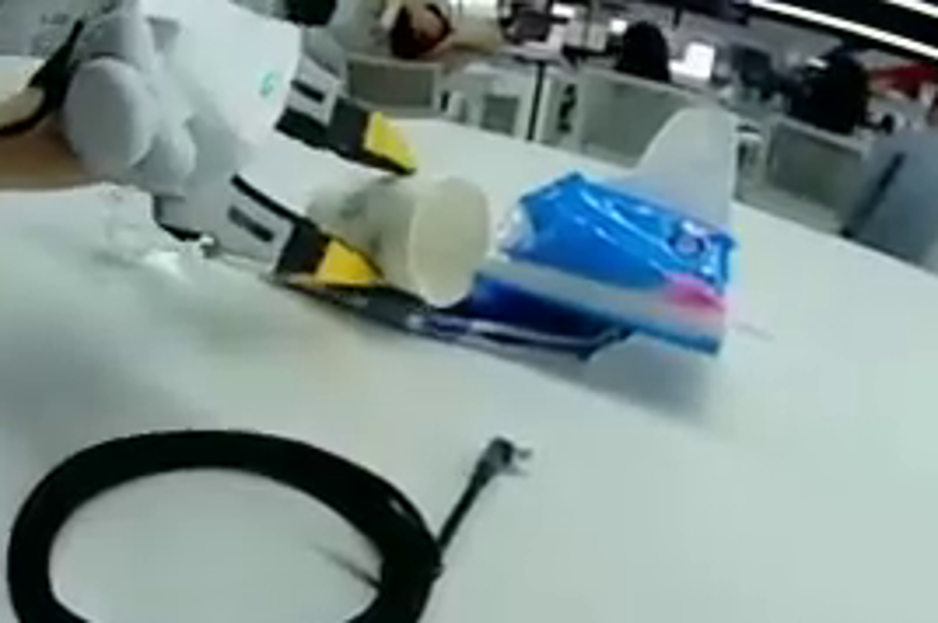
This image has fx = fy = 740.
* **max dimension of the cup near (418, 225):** 85 millimetres
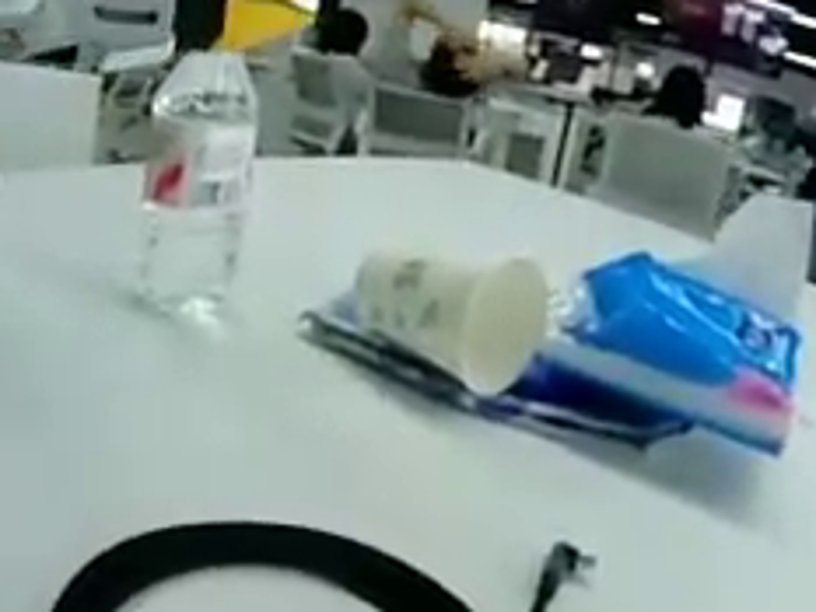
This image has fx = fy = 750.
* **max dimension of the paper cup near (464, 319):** 98 millimetres
